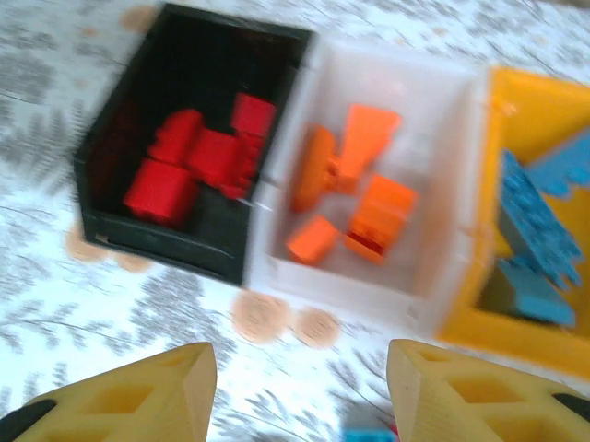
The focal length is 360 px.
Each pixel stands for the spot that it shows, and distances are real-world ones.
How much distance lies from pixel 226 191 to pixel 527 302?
0.702 ft

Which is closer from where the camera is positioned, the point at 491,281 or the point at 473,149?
the point at 473,149

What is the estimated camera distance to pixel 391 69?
0.832ft

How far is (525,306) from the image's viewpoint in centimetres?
20.9

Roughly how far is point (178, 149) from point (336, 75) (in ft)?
0.431

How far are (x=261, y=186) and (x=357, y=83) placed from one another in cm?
12.6

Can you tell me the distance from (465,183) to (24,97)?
38.6cm

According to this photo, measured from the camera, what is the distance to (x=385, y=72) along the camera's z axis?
0.844 feet

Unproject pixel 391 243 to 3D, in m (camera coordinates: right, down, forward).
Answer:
(0.071, 0.017, 0.272)

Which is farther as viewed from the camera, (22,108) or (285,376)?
(22,108)

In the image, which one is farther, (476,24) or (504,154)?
(476,24)

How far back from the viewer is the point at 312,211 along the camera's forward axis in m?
0.280

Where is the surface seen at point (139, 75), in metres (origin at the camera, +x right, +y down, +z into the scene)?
(-0.109, -0.100, 0.247)

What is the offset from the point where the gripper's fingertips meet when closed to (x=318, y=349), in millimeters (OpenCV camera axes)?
(13, 53, 155)

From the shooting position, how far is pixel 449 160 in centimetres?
24.7

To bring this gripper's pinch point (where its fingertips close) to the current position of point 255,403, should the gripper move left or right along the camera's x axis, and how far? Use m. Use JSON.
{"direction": "left", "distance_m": 0.029}

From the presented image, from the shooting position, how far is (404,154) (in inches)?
11.81

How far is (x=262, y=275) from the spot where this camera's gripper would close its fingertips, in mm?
134

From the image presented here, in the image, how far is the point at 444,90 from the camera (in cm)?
25.7

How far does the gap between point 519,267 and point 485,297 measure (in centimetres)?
3.5

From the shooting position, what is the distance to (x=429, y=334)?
0.719ft

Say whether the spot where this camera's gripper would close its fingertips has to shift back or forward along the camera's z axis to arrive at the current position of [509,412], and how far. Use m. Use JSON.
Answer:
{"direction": "back", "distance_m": 0.035}

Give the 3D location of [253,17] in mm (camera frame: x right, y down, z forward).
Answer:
(-46, -208, 367)

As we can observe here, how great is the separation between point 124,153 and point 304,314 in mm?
171

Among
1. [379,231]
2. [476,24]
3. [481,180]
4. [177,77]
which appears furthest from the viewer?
[476,24]

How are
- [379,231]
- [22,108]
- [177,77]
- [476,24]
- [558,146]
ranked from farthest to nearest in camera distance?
[476,24]
[22,108]
[177,77]
[558,146]
[379,231]

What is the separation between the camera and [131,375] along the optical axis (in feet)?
0.238
